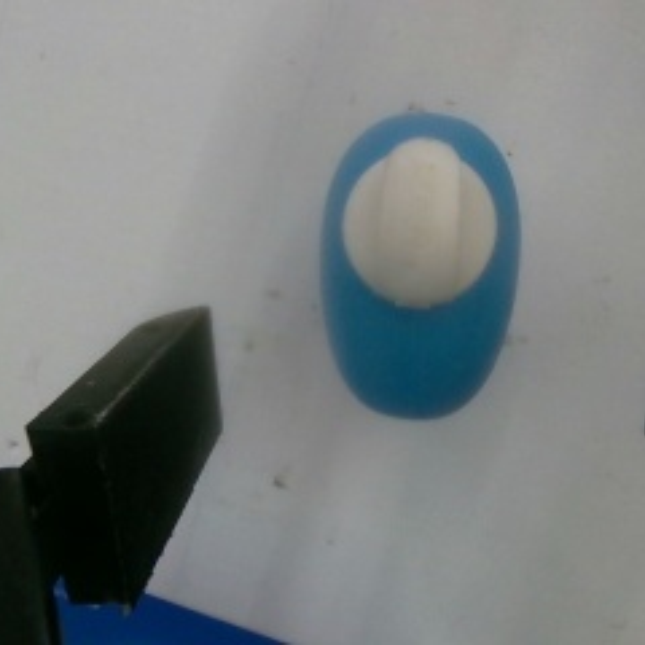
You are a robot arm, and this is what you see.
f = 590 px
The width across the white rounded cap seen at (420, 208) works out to 1.3 inches.
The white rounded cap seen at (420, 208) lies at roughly 4.6 inches from the camera.
